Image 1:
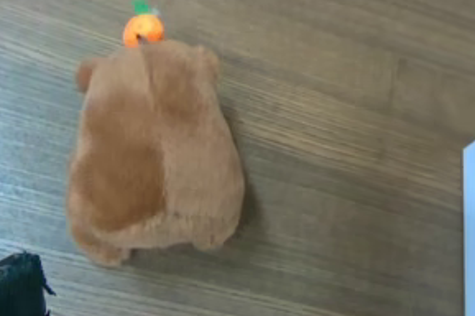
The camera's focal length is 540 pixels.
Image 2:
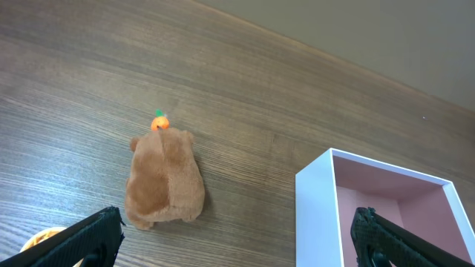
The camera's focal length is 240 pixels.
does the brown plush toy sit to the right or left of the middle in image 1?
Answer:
left
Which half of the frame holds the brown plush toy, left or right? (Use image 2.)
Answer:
left
